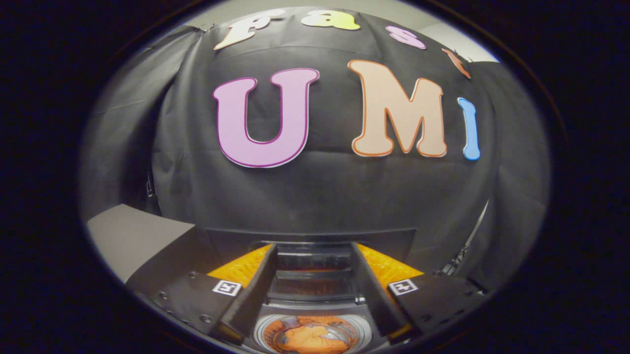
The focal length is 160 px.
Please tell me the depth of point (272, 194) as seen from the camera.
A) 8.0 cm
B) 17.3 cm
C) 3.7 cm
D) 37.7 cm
D) 37.7 cm

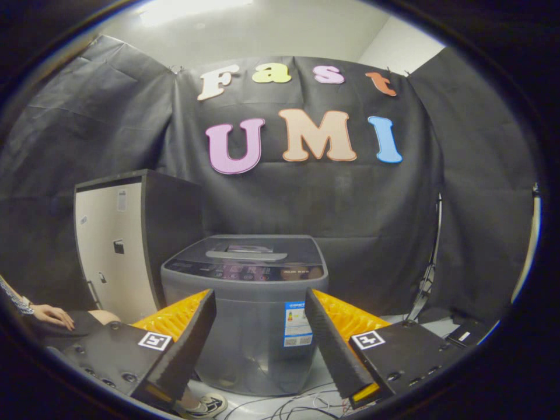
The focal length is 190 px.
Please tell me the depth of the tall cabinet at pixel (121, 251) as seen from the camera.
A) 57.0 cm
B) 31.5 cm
B) 31.5 cm

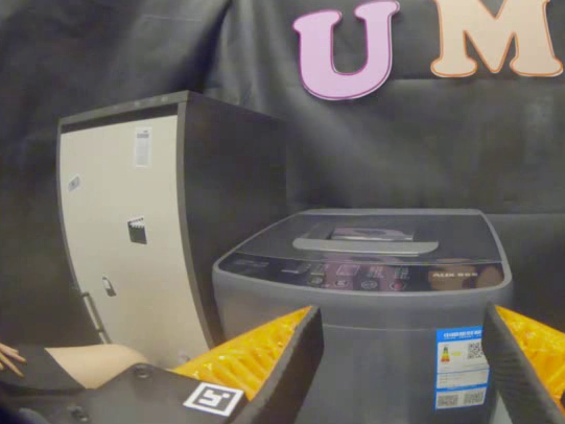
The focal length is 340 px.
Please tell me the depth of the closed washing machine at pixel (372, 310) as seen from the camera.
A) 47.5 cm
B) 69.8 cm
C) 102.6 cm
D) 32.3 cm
D) 32.3 cm

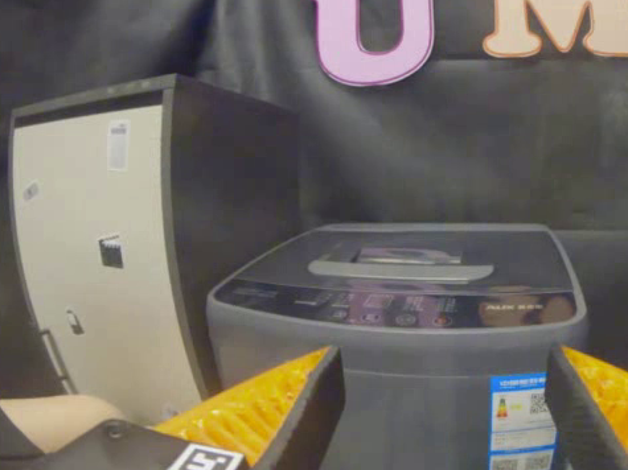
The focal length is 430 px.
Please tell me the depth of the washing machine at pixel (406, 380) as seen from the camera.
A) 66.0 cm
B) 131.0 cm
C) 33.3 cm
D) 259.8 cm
C) 33.3 cm

